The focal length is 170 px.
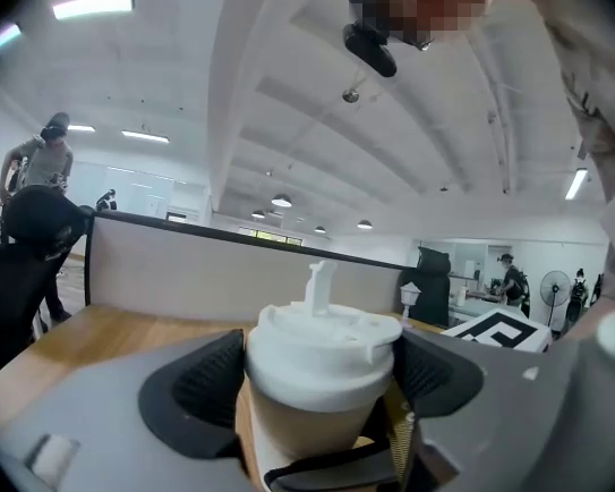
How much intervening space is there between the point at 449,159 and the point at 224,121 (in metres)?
4.75

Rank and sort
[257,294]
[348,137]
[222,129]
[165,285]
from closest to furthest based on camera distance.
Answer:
[165,285], [257,294], [222,129], [348,137]

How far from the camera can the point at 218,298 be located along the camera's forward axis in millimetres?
478

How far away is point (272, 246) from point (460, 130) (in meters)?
4.25

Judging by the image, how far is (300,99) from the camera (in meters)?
2.76

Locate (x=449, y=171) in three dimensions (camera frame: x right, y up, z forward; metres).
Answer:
(3.932, 2.144, 3.677)

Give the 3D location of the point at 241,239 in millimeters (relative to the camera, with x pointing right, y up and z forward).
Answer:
(-200, 19, 508)

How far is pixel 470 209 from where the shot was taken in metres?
3.93

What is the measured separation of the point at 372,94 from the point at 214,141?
2690 mm

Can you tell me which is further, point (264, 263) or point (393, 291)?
point (393, 291)

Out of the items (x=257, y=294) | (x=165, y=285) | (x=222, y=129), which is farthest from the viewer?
(x=222, y=129)

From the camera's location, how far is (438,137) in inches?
106.13

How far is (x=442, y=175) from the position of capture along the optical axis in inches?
155.22

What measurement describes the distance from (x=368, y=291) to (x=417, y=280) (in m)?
0.39

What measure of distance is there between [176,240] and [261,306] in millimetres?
324

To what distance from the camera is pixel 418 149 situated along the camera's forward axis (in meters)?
3.32

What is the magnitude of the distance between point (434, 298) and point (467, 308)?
45.8 cm

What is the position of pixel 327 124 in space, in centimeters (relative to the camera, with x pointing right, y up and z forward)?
(40.7, 272.5, 334.1)

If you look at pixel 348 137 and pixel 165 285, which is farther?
pixel 348 137

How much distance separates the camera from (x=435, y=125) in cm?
243.5

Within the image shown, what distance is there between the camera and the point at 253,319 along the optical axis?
52.9 cm

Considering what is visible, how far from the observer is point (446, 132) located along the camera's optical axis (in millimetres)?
2464

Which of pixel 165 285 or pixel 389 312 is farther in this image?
pixel 389 312
